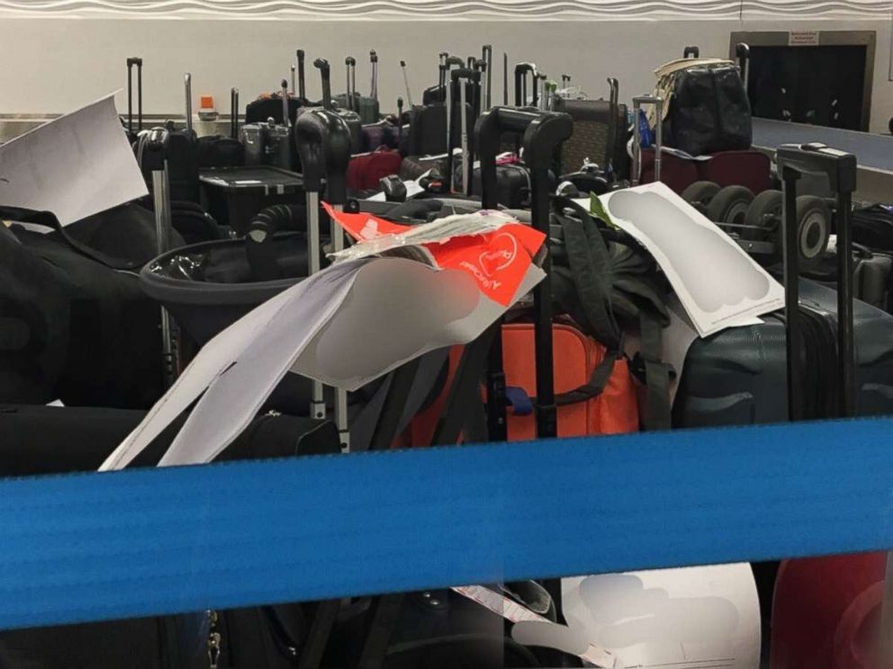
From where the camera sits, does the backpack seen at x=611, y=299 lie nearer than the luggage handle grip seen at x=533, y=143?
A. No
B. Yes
A
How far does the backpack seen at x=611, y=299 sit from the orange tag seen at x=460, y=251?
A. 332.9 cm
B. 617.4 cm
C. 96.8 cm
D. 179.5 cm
C
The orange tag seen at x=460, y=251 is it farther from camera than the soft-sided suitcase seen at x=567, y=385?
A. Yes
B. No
B
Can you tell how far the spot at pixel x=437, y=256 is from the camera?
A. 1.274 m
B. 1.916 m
B
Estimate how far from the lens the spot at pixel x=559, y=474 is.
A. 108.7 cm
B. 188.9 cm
B
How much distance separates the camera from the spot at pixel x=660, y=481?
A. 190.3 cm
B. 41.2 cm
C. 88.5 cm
A
